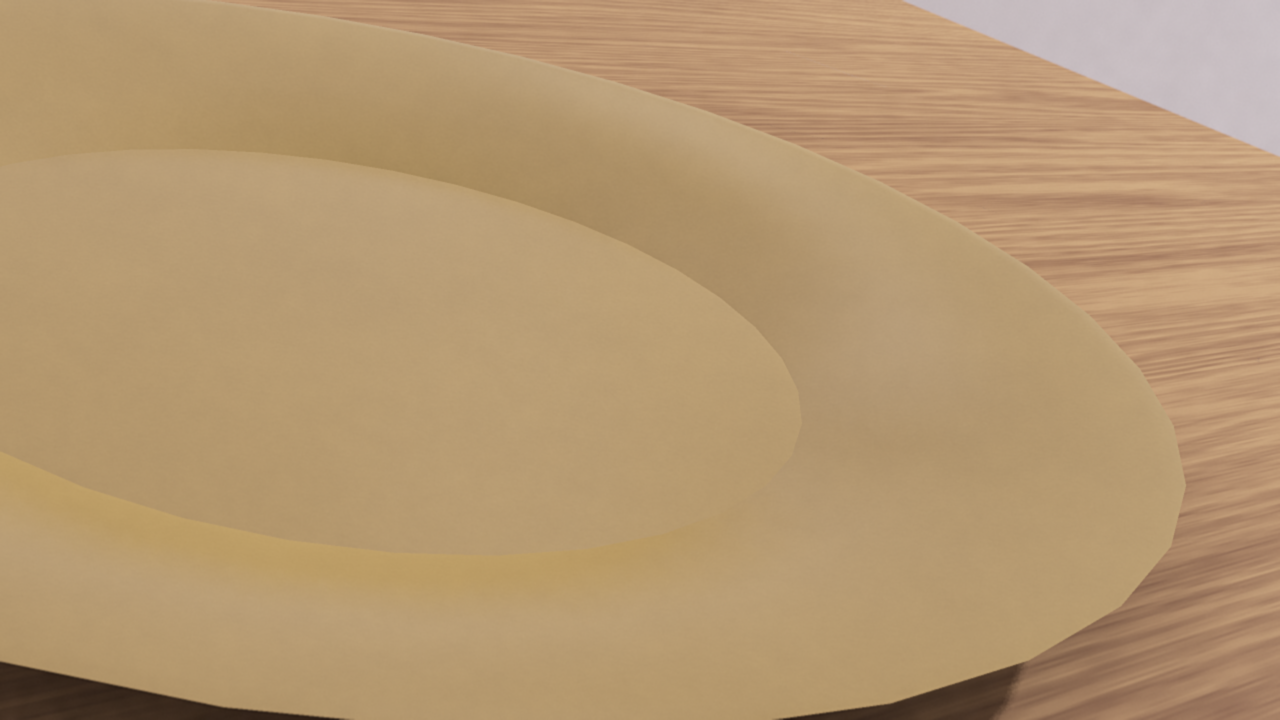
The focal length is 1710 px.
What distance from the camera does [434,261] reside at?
25.7 centimetres

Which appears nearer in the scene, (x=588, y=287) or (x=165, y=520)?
(x=165, y=520)

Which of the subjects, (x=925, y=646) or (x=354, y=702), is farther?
(x=925, y=646)

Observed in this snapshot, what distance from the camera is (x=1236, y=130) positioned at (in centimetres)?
308.4

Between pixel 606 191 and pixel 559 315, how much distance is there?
52 mm

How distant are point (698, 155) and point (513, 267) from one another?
0.192 feet

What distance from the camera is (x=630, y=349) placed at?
0.243 metres

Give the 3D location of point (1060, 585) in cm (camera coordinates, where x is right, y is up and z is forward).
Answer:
(4.4, -2.3, 17.8)

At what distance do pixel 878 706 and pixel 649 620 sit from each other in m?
0.032

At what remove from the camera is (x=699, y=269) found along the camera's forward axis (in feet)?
0.909

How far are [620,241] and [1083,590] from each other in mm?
125

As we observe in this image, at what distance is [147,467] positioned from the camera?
0.184 m

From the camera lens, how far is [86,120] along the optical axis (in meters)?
0.273

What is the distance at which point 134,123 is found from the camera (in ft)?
0.912

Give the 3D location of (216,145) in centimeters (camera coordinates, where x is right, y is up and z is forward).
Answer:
(-7.0, 3.5, 28.2)

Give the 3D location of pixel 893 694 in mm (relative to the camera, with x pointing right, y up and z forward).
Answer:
(22, -29, 150)

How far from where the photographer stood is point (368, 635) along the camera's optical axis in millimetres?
147

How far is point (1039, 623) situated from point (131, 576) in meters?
0.086

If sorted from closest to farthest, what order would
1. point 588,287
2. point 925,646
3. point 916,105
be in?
point 925,646 → point 588,287 → point 916,105

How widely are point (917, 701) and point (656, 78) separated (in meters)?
0.251

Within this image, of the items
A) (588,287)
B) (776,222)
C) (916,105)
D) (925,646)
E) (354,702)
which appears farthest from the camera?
(916,105)

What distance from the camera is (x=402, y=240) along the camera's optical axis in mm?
262
